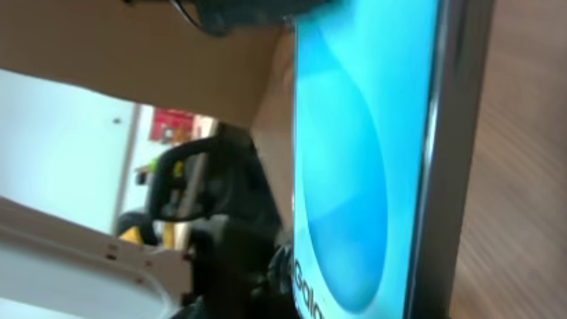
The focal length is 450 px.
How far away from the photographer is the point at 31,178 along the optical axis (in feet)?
6.969

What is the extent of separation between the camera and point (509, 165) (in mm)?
272

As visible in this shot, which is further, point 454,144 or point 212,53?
point 212,53

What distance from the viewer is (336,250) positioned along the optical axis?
95mm

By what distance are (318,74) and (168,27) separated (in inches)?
28.10

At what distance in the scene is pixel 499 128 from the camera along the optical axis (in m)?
0.285

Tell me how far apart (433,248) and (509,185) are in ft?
0.780

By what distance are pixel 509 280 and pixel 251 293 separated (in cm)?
22.7

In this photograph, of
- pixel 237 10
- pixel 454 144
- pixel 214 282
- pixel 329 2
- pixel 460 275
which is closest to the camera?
pixel 454 144

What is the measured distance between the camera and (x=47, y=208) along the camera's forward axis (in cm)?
218.2

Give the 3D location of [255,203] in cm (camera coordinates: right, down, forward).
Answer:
(-10.6, 17.3, 179.3)

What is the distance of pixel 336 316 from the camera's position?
0.099 meters

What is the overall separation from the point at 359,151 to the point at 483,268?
0.241 metres

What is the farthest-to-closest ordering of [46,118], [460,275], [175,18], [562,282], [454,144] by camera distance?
[46,118], [175,18], [460,275], [562,282], [454,144]

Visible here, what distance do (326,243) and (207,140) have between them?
1.649 meters

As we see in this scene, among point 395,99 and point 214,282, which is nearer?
point 395,99

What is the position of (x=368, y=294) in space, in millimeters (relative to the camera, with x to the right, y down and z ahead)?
(15, 24, 80)

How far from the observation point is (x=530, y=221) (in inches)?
9.89

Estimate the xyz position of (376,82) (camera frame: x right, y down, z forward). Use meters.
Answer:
(0.015, -0.012, 0.071)

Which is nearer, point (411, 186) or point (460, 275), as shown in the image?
point (411, 186)

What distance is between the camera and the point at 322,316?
0.110m

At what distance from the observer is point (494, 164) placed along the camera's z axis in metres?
0.285
